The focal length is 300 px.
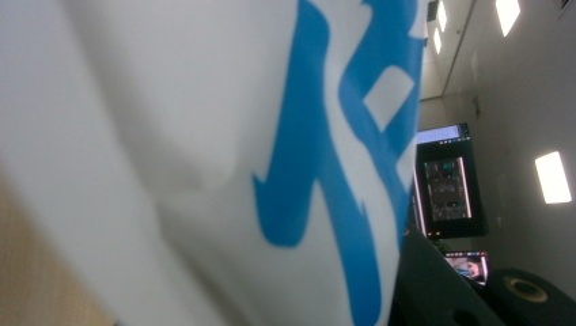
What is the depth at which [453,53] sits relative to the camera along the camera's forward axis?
3730mm

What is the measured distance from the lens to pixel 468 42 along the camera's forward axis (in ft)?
12.040

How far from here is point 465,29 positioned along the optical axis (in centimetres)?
368.5
